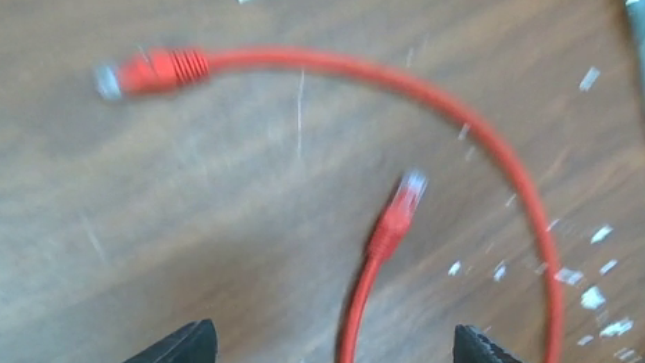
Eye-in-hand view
1. Tell me the width of the red plug seen at (161, 69) in the real world.
1.6 centimeters
2. How long is the red plug seen at (161, 69) physically?
4.4 centimeters
3. Find the distance between the red plug seen at (161, 69) and the camera.
21.5 centimeters
